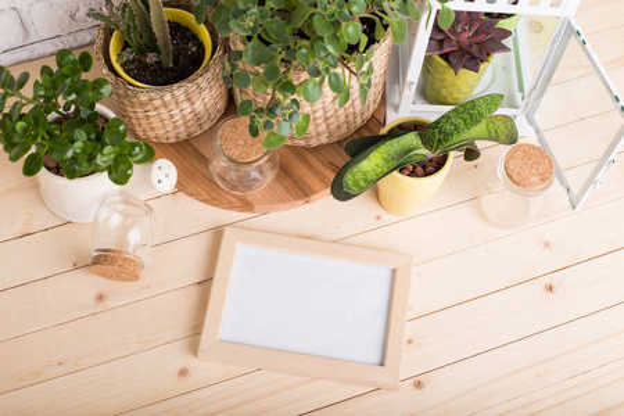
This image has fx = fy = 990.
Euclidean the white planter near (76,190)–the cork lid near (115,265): 77 mm.
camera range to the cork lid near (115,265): 908 mm.
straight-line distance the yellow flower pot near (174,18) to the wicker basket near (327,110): 182 mm.
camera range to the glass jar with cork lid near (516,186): 924 mm.
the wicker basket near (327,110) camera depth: 909 mm.
